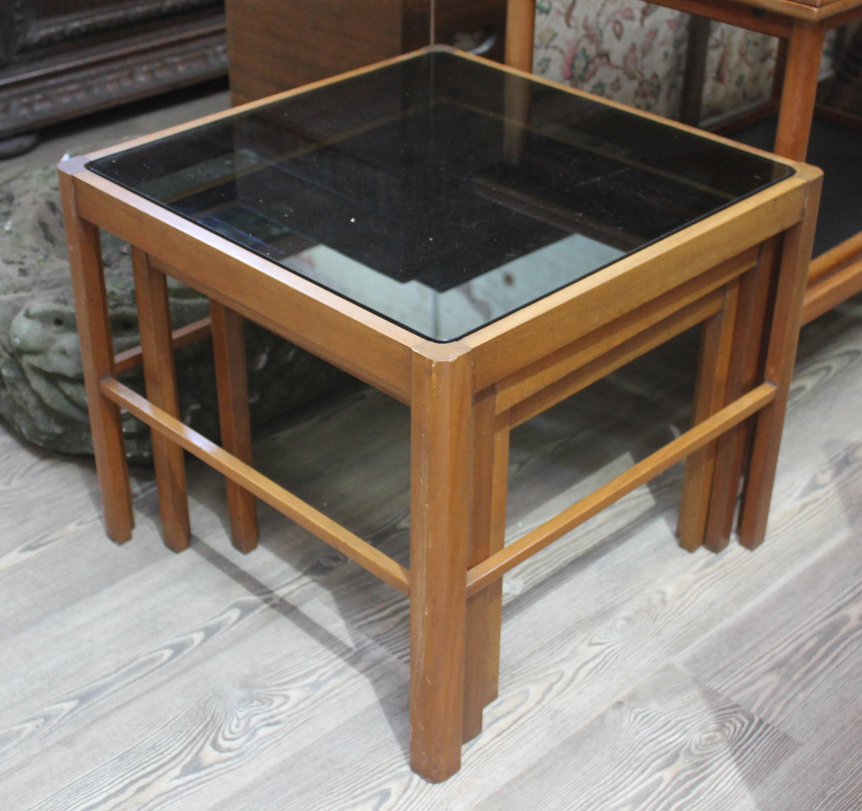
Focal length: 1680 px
Measure the width of the table leg at (438,556) from the image. (in centimetres)
=> 5 cm
What's the depth to the table leg at (438,556), in centimetres?
=> 154 cm
At what distance from the camera does the smoked glass top appear, in centimetres?
=> 172 cm
